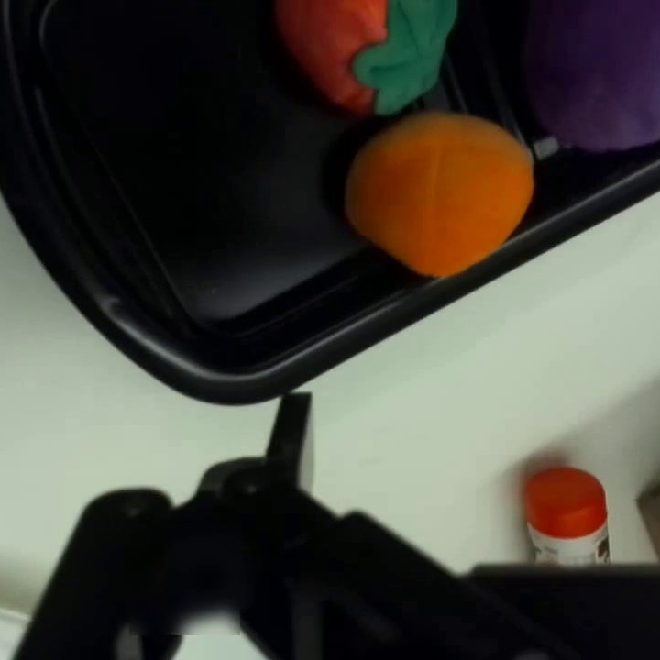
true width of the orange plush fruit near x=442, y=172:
5.3 cm
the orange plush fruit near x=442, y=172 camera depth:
20.3 cm
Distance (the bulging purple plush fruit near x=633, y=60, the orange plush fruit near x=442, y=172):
6.3 cm
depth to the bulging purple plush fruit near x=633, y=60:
19.6 cm
